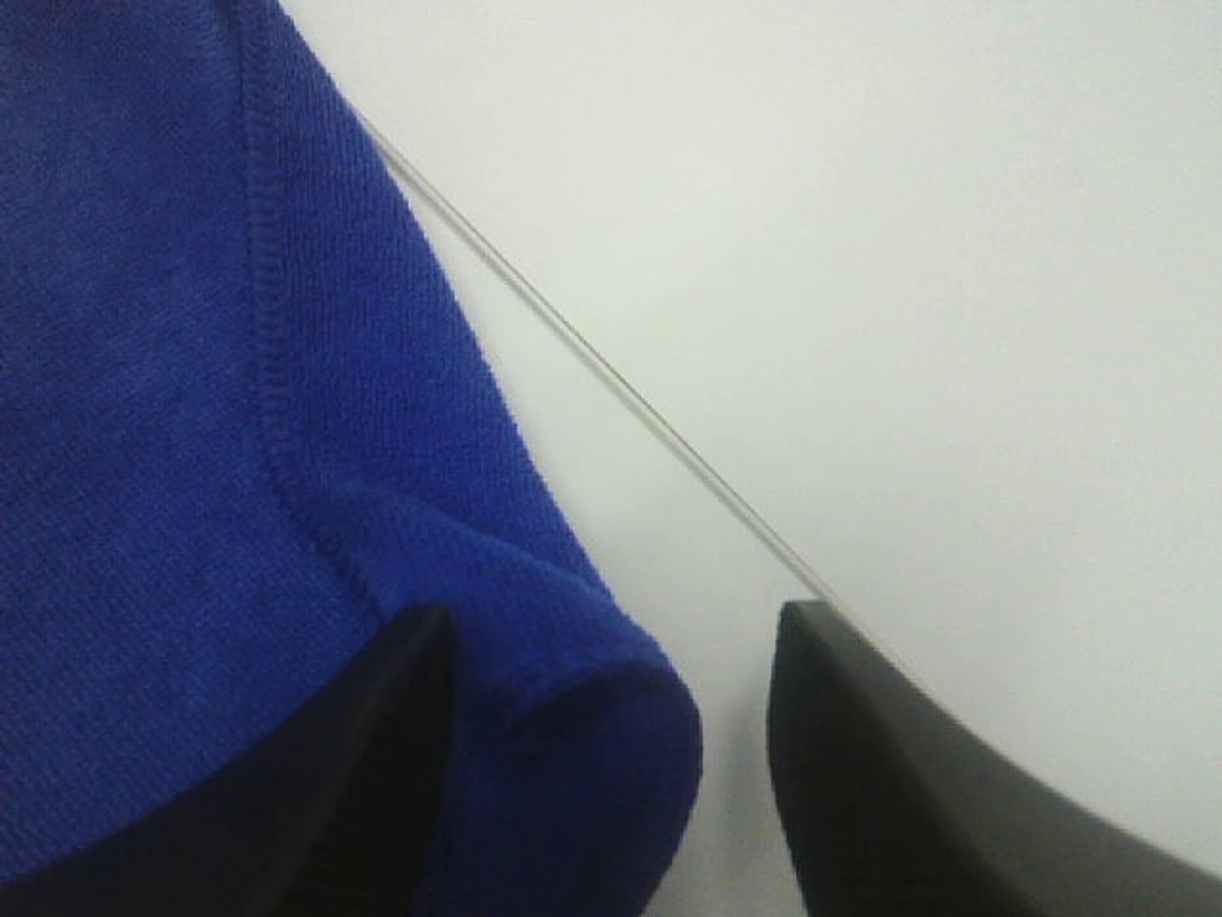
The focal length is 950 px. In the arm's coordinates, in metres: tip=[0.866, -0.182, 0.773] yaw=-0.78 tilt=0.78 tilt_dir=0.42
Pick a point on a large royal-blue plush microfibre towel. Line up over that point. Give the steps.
Large royal-blue plush microfibre towel: at (260, 447)
Going straight down, the gripper lands at: (513, 698)
Error right in the image: about -0.044 m
Error up in the image: about 0.039 m
Image right, in the arm's axes = (cos(yaw), sin(yaw)) = (cos(-0.78), sin(-0.78)) = (0.711, -0.703)
Image up, in the arm's axes = (-sin(yaw), cos(yaw)) = (0.703, 0.711)
Move = error right * image right + error up * image up = -0.044 * (0.711, -0.703) + 0.039 * (0.703, 0.711) = (-0.004, 0.059) m
Goal = tip + move = (0.866, -0.182) + (-0.004, 0.059) = (0.862, -0.123) m
Length of the move = sqrt((-0.004)^2 + 0.059^2) = 0.059 m
Lined up to begin with (within 0.02 m)? 0.059 >= 0.02, so no
